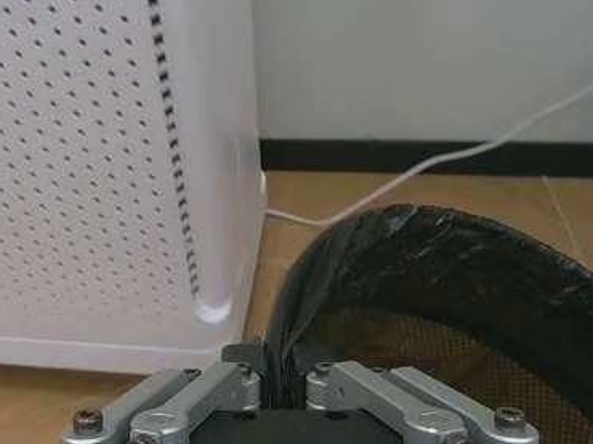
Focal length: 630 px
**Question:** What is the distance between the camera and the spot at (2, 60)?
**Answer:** 44.3 cm.

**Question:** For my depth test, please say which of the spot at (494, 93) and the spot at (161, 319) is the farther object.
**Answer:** The spot at (494, 93).

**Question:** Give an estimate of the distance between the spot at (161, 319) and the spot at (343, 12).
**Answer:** 54.0 cm.

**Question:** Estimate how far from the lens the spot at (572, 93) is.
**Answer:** 95.3 cm.

